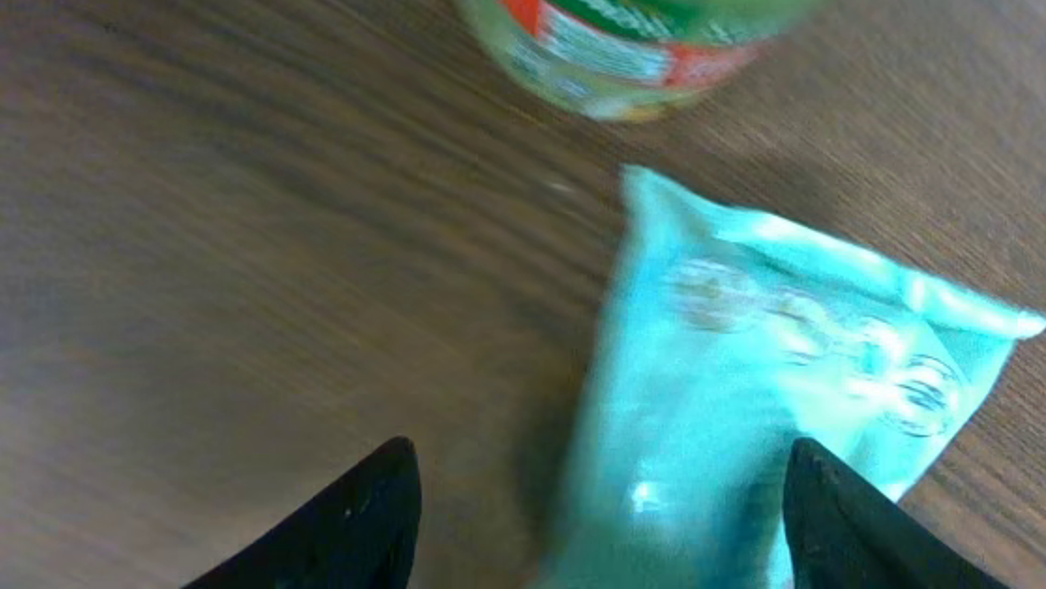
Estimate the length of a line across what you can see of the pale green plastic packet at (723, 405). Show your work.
Actual span ≈ 7.9 cm
Edges: (589, 377), (939, 451)
Span in pixels = √((939 - 589)² + (451 - 377)²) = 358 px
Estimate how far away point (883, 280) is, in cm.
12.6
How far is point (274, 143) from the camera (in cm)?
11.7
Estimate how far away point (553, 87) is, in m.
0.120
